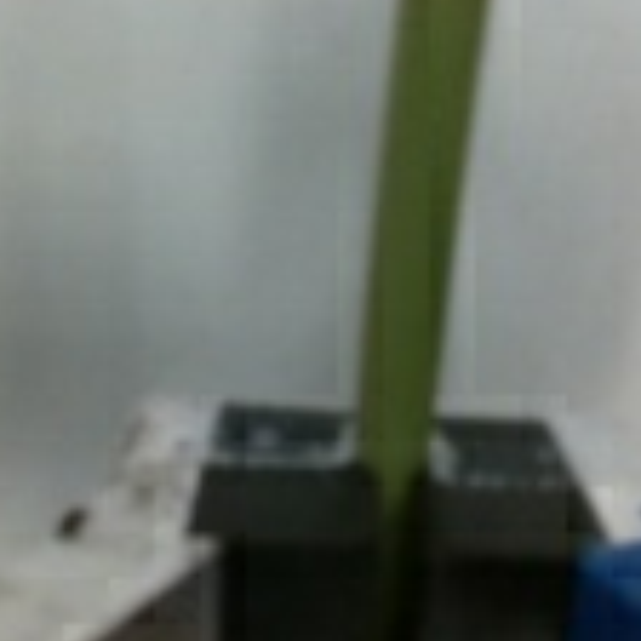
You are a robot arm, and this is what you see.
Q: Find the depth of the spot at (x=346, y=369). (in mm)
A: The spot at (x=346, y=369) sits about 127 millimeters away.
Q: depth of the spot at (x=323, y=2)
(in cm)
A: It's about 11.2 centimeters away.
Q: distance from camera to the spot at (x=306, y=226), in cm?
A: Looks like 12.0 centimeters.
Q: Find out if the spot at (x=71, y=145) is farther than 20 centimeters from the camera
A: no
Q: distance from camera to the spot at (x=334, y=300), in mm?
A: Around 123 millimeters.
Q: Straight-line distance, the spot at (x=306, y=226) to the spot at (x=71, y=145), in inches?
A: roughly 1.3 inches
